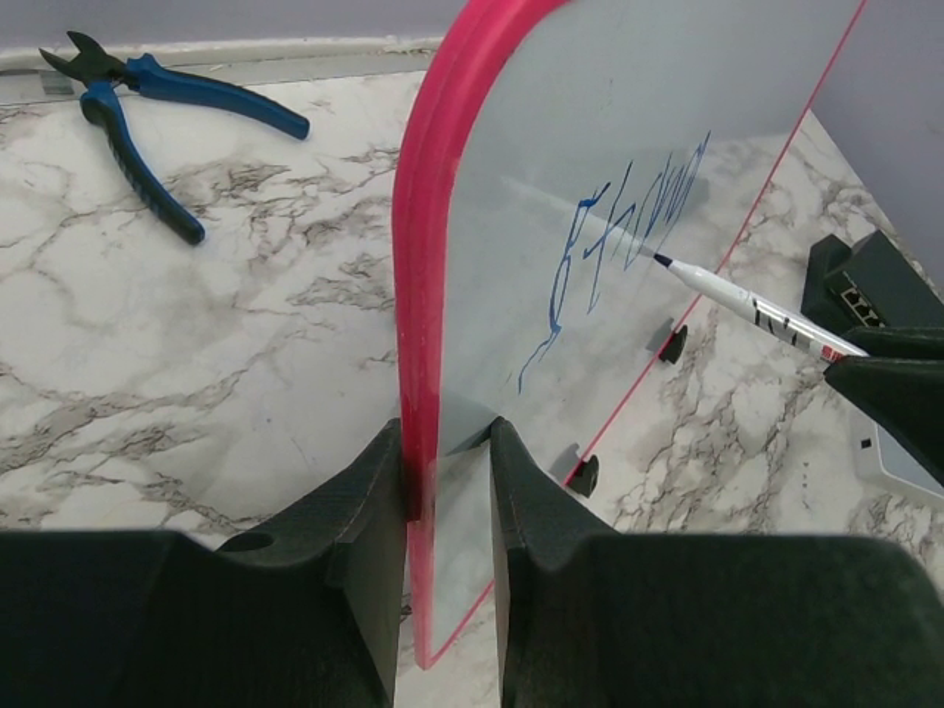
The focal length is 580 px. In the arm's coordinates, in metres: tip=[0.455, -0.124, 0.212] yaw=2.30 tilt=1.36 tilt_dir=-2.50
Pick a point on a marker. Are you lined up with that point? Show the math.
Marker: pixel (791, 328)
Where the gripper would land if lowered straight down: (450, 434)
Offset right in the picture ≈ 0.121 m
Offset up in the picture ≈ 0.050 m
Picture right, in the arm's axes = (cos(yaw), sin(yaw)) = (cos(2.30), sin(2.30)) = (-0.666, 0.746)
Picture up, in the arm's axes = (-sin(yaw), cos(yaw)) = (-0.746, -0.666)
Move = offset right × picture right + offset up × picture up = 0.121 × (-0.666, 0.746) + 0.050 × (-0.746, -0.666) = (-0.118, 0.057) m
Target = tip + move = (0.455, -0.124) + (-0.118, 0.057) = (0.337, -0.067) m
Distance to move = √((-0.118)² + 0.057²) = 0.131 m
Lined up (within 0.02 m)? 0.131 ≥ 0.02, so no
